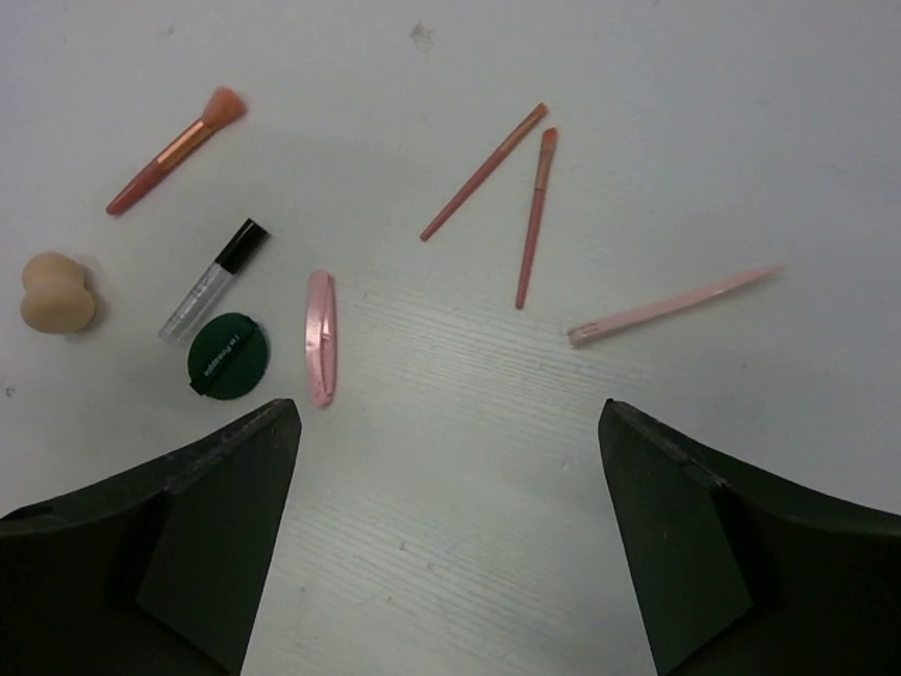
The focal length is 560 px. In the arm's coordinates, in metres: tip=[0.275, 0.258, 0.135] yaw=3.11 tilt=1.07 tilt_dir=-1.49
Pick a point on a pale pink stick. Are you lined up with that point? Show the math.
Pale pink stick: pixel (589, 331)
Where the gripper would land if lowered vertically: (510, 431)
Error right in the picture ~ 0.041 m
Error up in the picture ~ 0.048 m
Picture right, in the arm's axes = (cos(yaw), sin(yaw)) = (cos(3.11), sin(3.11)) = (-1.000, 0.032)
Picture up, in the arm's axes = (-sin(yaw), cos(yaw)) = (-0.032, -1.000)
Move = error right * picture right + error up * picture up = 0.041 * (-1.000, 0.032) + 0.048 * (-0.032, -1.000) = (-0.043, -0.047) m
Goal = tip + move = (0.275, 0.258) + (-0.043, -0.047) = (0.232, 0.211) m
Length of the move = sqrt((-0.043)**2 + (-0.047)**2) = 0.064 m
Lined up (within 0.02 m)? 0.064 >= 0.02, so no
